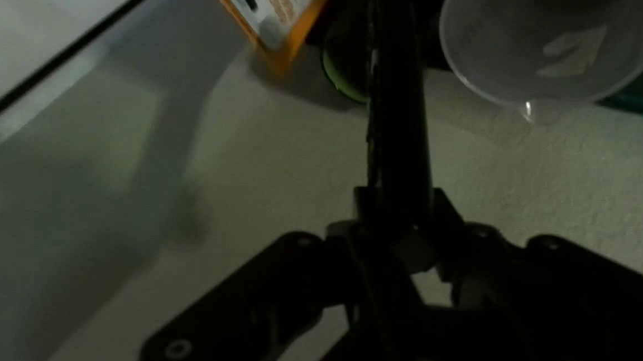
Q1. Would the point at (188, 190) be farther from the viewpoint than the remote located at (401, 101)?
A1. yes

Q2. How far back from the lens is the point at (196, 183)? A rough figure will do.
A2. The picture puts the point at (196, 183) at a depth of 47 cm.

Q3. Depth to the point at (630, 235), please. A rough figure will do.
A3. The depth at the point at (630, 235) is 33 cm.

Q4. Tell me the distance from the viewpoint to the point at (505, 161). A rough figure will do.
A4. Seen from the camera, the point at (505, 161) lies at a depth of 39 cm.

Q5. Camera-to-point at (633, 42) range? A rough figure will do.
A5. The camera is separated from the point at (633, 42) by 25 cm.

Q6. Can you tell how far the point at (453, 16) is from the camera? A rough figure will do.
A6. The point at (453, 16) has a depth from the camera of 30 cm.

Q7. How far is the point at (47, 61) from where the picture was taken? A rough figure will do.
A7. The depth of the point at (47, 61) is 69 cm.

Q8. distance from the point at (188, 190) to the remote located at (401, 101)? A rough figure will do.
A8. Taking depth into account, the point at (188, 190) and the remote located at (401, 101) are 35 cm apart.

